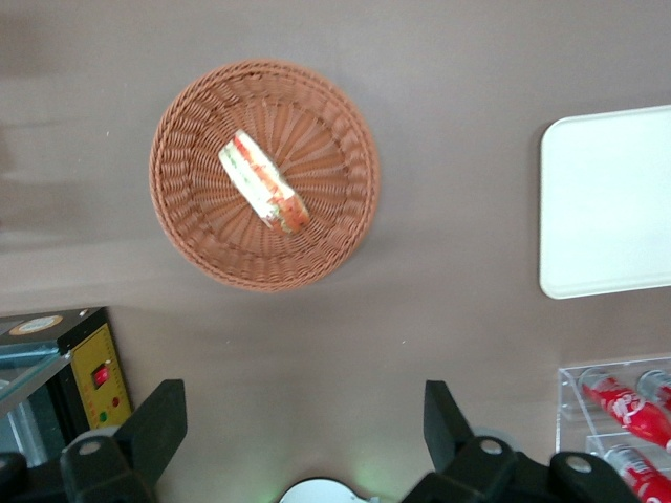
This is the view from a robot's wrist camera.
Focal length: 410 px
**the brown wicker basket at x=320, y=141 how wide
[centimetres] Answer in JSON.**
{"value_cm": 29.2}

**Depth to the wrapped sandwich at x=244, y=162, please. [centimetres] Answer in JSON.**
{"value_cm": 50.8}

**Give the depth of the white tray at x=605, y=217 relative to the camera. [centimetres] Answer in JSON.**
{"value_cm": 59.8}

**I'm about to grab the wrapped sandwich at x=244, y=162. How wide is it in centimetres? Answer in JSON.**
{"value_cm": 5.2}

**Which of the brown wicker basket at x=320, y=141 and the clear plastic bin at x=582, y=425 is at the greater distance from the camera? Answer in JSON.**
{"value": "clear plastic bin"}

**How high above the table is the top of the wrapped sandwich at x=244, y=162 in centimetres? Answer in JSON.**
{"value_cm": 11.9}

